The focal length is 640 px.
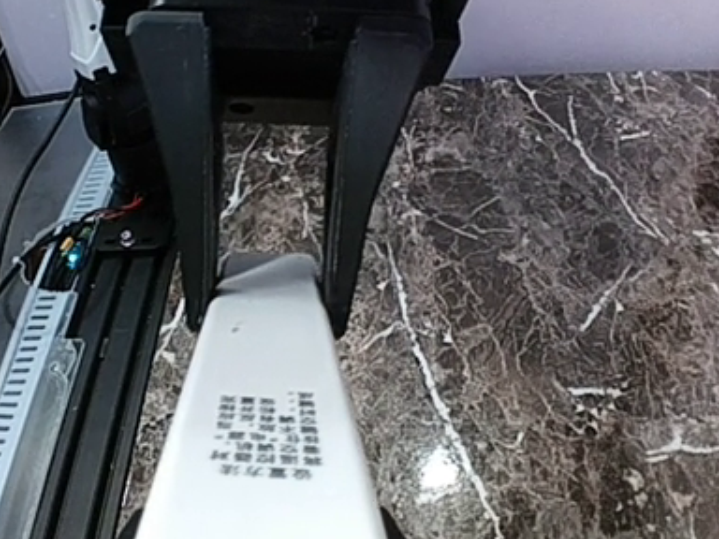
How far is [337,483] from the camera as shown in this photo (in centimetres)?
7.9

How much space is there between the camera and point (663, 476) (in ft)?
1.24

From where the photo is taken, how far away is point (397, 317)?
483 millimetres

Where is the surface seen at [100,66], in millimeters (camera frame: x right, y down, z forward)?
(-206, -163, 467)

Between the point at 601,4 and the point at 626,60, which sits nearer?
the point at 601,4

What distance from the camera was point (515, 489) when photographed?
38.2 cm

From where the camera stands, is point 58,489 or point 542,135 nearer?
point 58,489

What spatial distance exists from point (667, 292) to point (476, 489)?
230mm

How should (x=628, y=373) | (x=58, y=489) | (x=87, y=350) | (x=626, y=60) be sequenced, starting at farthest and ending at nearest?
(x=626, y=60), (x=87, y=350), (x=628, y=373), (x=58, y=489)

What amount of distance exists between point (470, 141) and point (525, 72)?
0.655ft

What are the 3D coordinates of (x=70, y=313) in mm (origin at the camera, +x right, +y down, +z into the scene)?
(-236, 39, 491)

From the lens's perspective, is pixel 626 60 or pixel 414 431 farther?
pixel 626 60

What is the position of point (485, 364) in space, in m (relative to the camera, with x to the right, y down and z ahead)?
(0.090, 0.067, 0.449)

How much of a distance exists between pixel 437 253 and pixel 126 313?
0.26 metres

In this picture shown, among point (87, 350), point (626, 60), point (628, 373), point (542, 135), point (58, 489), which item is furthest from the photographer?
point (626, 60)

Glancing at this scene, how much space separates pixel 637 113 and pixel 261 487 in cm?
68.9

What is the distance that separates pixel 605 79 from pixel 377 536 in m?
0.74

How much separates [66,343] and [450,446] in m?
0.30

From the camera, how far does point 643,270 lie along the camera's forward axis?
500 mm

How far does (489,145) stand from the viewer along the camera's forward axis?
62.4 cm

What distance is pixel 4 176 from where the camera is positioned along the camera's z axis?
2.061 ft

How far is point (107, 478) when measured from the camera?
39.8 cm

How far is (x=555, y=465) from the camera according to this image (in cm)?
39.1
